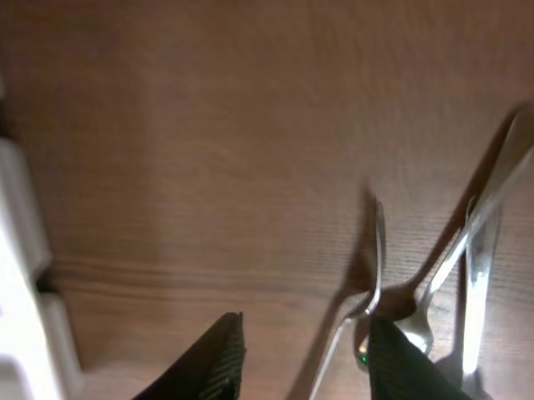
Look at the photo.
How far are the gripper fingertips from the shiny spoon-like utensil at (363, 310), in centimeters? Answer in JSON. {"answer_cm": 14}
